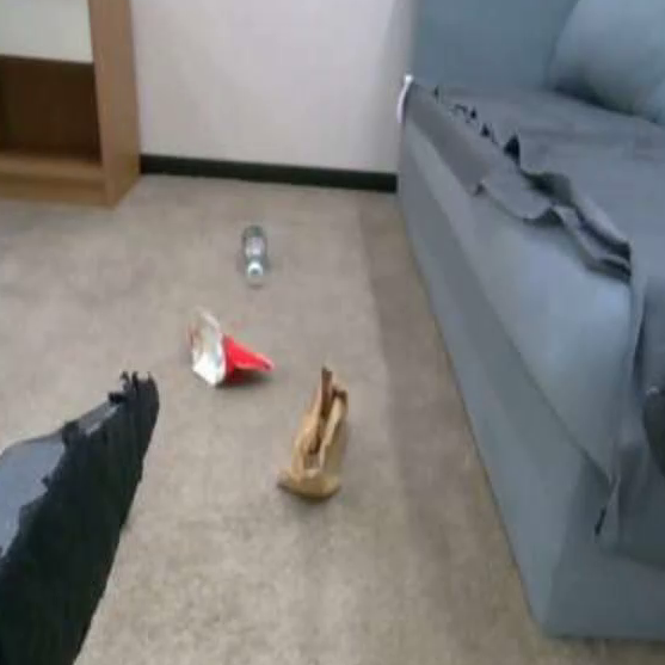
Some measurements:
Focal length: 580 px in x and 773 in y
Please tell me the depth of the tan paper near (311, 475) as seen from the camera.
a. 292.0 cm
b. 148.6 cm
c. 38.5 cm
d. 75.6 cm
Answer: d.
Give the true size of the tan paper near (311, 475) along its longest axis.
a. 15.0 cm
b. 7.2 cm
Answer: a.
